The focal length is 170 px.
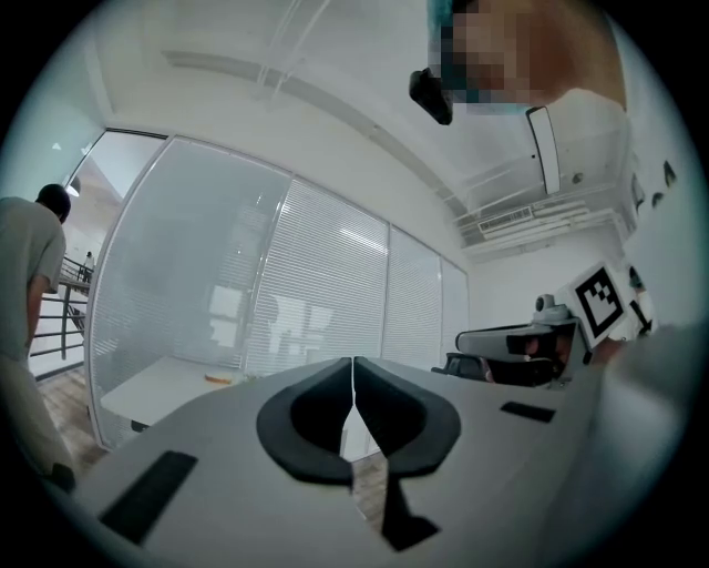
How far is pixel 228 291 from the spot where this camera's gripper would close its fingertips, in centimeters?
107.1

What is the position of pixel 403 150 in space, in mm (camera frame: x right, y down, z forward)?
(674, -1806, 1929)

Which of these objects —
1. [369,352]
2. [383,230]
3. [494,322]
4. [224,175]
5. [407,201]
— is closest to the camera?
[224,175]

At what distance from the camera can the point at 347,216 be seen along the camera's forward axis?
144.4cm

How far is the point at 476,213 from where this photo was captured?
8.514ft

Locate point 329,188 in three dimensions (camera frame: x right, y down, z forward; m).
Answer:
(-0.228, -0.813, 1.355)

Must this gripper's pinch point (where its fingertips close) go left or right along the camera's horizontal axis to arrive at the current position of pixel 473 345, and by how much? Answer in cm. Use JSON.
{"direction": "right", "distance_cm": 11.8}

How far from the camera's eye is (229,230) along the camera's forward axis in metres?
0.897

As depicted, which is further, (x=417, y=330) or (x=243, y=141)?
(x=417, y=330)

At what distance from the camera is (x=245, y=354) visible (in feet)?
2.788

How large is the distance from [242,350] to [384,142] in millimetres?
2736

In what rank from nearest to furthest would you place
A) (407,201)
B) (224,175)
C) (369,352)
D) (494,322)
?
(224,175) → (369,352) → (407,201) → (494,322)

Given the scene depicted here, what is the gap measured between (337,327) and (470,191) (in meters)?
2.893

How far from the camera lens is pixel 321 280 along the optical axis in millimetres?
1224

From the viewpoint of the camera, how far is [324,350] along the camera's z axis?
1.142m

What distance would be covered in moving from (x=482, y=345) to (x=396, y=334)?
150.6 cm

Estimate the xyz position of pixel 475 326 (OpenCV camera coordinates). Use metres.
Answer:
(2.308, 0.897, 2.731)

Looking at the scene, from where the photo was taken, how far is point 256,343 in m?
0.904

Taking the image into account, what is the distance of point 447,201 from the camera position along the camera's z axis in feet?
8.805

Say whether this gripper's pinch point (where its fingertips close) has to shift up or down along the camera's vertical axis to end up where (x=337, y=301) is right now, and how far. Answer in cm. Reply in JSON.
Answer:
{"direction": "down", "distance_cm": 11.0}

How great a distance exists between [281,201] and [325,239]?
1.444 feet

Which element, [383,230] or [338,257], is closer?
[338,257]

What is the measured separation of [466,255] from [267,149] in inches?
143.16

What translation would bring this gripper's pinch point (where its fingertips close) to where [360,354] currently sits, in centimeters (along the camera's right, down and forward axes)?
(3.5, 55.9, 118.9)

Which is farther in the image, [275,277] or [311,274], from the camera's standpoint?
[311,274]

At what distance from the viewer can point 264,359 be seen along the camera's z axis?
2.981 feet

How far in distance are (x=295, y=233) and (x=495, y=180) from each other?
116.08 inches
